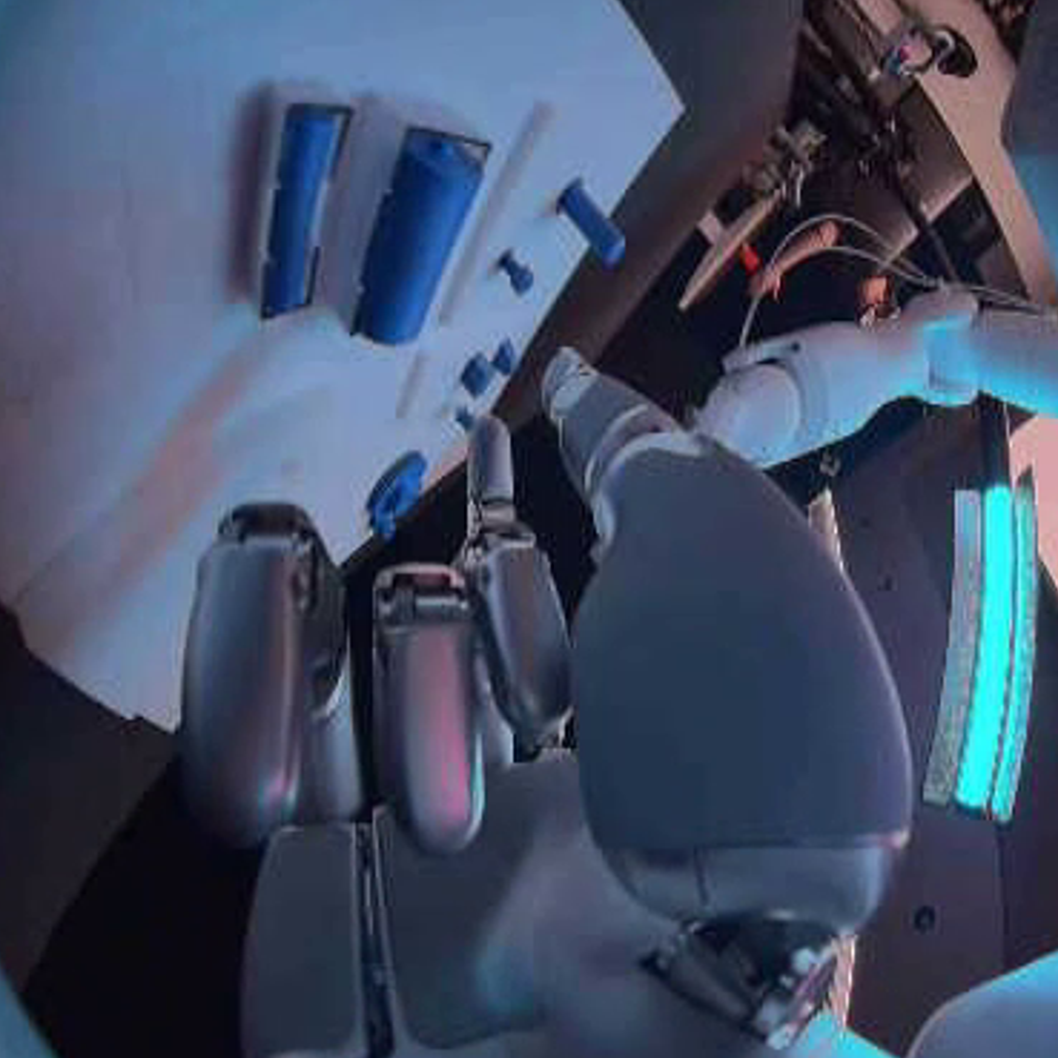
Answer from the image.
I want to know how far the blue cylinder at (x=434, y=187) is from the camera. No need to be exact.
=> 4 in from the camera.
